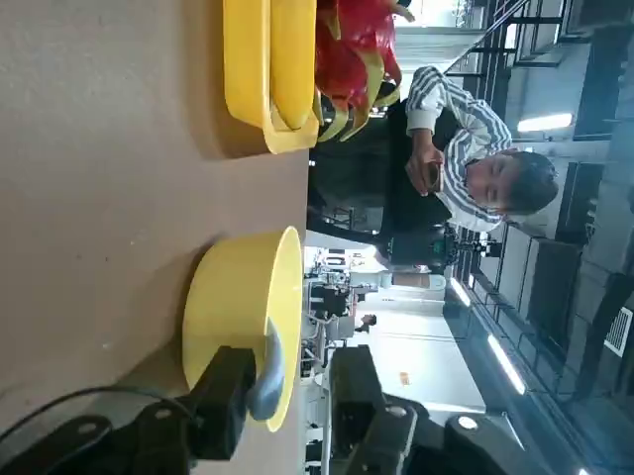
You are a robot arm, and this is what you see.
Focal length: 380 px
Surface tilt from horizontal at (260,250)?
approx. 73 deg
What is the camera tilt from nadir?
approx. 85 deg
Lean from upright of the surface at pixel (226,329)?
approx. 17 deg
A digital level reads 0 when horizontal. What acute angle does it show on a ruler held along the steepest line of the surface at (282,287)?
approx. 53 deg
